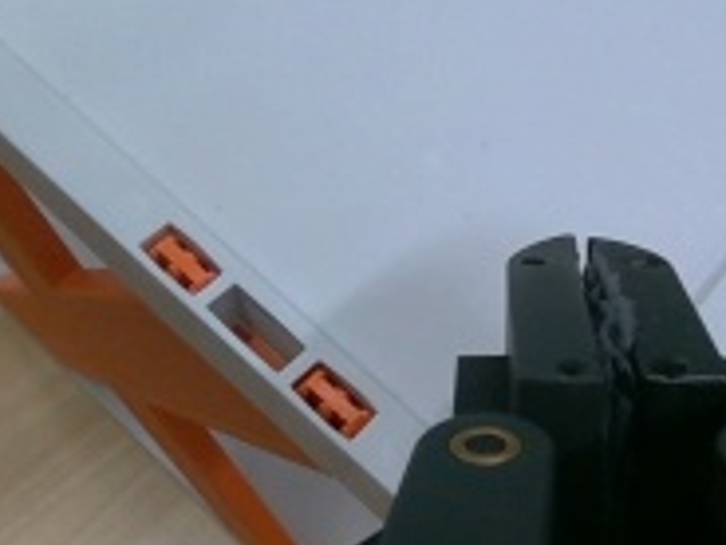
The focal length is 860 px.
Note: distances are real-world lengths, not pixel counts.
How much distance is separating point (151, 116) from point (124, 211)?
0.018m

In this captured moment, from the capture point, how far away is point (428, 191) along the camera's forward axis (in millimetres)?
123

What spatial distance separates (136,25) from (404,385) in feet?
0.220

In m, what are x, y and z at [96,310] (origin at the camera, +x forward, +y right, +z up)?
(0.164, -0.047, -0.007)

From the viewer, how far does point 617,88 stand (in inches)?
5.27

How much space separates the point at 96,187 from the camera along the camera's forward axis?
4.55 inches

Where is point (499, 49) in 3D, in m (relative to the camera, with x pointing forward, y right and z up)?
(0.136, 0.022, 0.035)

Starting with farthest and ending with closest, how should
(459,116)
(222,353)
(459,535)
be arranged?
(459,116)
(222,353)
(459,535)

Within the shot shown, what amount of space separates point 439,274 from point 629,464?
1.81 inches

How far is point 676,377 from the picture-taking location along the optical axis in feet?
0.241

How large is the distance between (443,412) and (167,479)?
183 millimetres

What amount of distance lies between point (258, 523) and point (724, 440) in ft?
0.572

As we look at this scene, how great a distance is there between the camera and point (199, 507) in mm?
266

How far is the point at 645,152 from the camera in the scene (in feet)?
0.422

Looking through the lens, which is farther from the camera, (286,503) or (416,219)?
(286,503)

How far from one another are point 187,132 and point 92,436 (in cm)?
17.6

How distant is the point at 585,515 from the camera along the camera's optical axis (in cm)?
7.5

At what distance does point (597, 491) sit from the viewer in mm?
75

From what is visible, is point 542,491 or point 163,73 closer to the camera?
point 542,491

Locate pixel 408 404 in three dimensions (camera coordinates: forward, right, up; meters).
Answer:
(0.107, 0.006, -0.016)

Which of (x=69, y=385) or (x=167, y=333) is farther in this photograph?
(x=69, y=385)

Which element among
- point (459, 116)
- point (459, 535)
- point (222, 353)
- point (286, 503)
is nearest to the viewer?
point (459, 535)

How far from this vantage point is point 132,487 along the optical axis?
269mm
